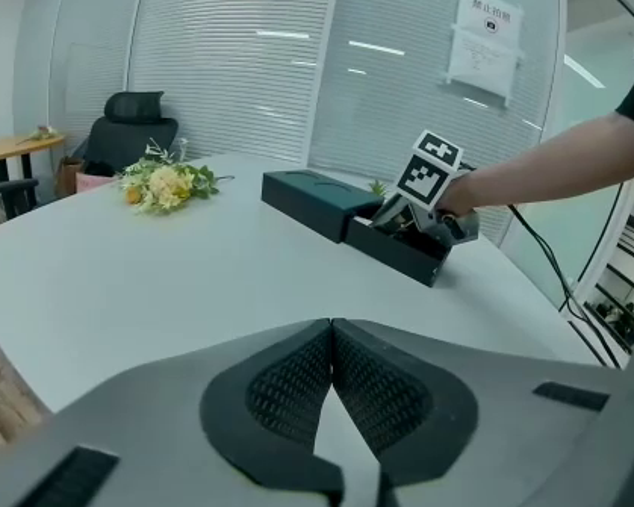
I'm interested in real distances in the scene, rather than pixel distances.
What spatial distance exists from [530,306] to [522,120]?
1.022 meters

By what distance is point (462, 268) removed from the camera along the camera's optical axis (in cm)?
39.2

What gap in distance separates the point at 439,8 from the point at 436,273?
1.119 metres

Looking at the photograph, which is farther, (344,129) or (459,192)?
(344,129)

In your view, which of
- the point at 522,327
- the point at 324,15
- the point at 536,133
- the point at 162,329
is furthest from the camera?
the point at 536,133

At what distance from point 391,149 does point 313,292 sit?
856 mm

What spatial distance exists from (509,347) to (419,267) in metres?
0.167

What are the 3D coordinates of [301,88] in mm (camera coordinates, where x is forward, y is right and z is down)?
(808, -73, -692)

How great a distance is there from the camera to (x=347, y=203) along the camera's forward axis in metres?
0.399

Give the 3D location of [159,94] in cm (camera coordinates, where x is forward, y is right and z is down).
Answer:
(80.3, -76.9, -71.6)

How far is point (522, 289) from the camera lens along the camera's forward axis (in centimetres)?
34.7

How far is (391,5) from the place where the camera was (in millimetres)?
576

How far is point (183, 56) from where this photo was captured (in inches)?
30.42

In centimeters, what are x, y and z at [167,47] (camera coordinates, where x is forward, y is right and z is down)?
(75.0, -78.7, -99.0)

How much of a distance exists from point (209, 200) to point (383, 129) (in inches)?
30.50

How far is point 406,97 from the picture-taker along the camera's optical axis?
2.554 feet

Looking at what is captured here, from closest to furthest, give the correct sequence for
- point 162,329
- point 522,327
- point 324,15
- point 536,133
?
point 162,329 < point 522,327 < point 324,15 < point 536,133

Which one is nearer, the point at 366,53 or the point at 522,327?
the point at 522,327

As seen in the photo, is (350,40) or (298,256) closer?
(298,256)

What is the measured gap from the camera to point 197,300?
250mm

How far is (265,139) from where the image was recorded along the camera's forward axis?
3.096ft

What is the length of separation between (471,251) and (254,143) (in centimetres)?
95.9

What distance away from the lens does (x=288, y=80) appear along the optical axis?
2.618ft
